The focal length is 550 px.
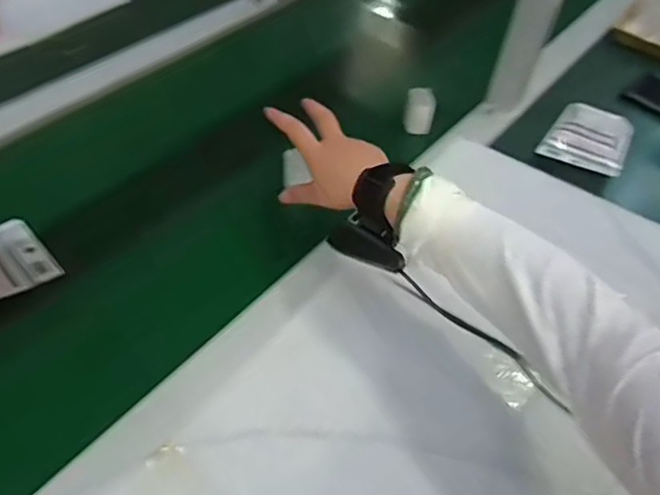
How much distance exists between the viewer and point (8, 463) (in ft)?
2.29

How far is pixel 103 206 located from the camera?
806 millimetres

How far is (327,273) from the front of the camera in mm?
514

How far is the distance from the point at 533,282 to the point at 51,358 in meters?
0.66

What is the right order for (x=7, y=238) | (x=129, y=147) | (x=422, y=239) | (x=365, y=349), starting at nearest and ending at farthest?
1. (x=422, y=239)
2. (x=365, y=349)
3. (x=7, y=238)
4. (x=129, y=147)

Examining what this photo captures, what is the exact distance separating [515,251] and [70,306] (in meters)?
0.64

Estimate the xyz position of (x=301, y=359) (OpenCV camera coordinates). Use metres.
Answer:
(-0.026, 0.101, 0.498)

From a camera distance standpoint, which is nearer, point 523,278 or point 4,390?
point 523,278

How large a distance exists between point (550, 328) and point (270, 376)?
23.9 cm

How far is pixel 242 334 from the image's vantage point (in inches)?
19.79

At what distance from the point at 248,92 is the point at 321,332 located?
0.46 metres

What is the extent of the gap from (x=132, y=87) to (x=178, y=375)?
1.577ft

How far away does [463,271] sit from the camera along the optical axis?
1.400 feet

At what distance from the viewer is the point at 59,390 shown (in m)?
0.76

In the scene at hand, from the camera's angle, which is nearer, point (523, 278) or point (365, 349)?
point (523, 278)

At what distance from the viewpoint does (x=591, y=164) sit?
697 mm

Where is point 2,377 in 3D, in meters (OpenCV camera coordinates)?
(-0.429, 0.170, 0.724)

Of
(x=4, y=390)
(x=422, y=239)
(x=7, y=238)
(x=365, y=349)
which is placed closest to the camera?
(x=422, y=239)

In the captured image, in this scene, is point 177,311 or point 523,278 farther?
point 177,311

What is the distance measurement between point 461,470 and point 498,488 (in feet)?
0.10

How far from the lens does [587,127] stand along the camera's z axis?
28.60 inches

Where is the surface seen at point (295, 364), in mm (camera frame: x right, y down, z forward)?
(-31, 105, 496)

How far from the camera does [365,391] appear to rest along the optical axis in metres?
0.49
